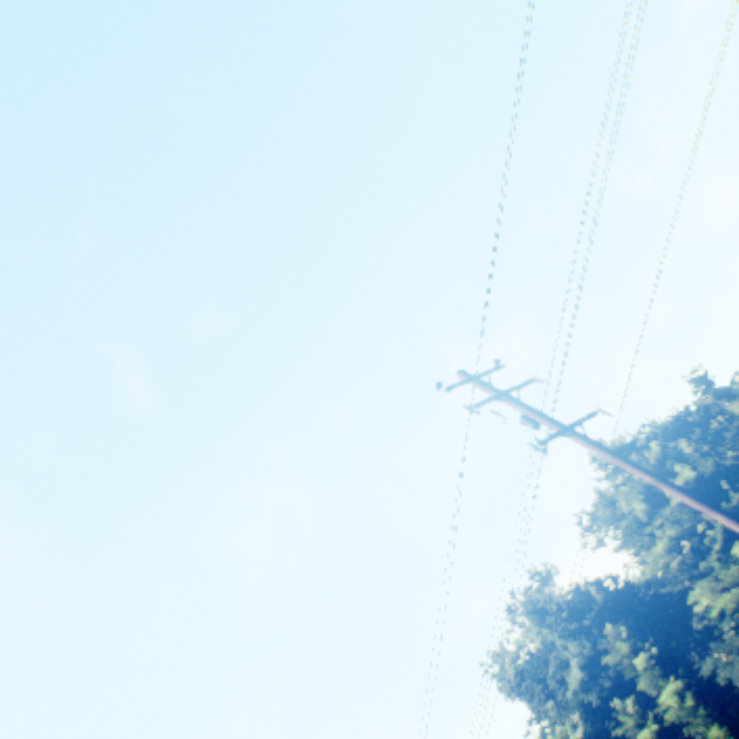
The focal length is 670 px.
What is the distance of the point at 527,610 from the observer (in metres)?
57.1

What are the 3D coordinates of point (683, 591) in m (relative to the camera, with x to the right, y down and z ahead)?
(34.12, 24.06, 65.85)

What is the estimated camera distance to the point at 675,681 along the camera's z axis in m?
44.7

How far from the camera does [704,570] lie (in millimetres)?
47078

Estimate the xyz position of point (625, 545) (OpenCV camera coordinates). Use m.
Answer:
(21.80, 14.98, 52.40)

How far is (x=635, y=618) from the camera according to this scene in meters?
62.2

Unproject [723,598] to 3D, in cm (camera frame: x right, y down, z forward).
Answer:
(2613, 1684, 4445)

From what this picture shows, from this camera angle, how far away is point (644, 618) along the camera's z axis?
60398mm

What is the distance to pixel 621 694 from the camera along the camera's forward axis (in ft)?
172

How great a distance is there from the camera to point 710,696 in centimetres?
4390

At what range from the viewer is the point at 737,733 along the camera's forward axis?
1591 inches

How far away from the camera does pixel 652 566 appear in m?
51.7
